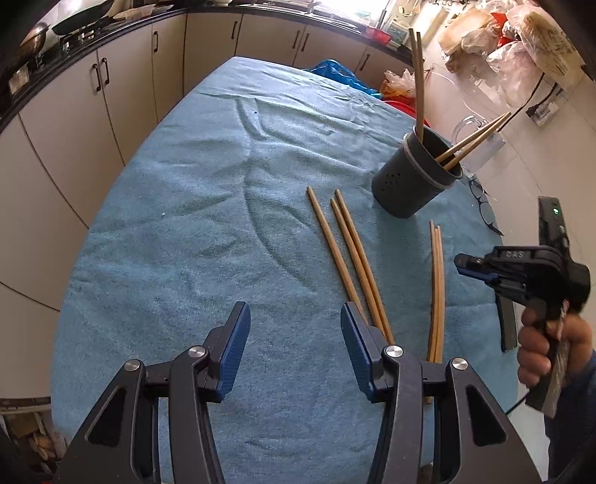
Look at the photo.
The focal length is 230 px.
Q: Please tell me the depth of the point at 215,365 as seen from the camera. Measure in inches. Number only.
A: 2.8
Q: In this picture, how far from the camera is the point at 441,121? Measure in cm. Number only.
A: 77.2
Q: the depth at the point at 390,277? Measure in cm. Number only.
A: 23.3
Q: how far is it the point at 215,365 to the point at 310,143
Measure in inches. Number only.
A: 11.5
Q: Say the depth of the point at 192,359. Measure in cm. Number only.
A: 6.9
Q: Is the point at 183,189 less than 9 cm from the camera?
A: Nope
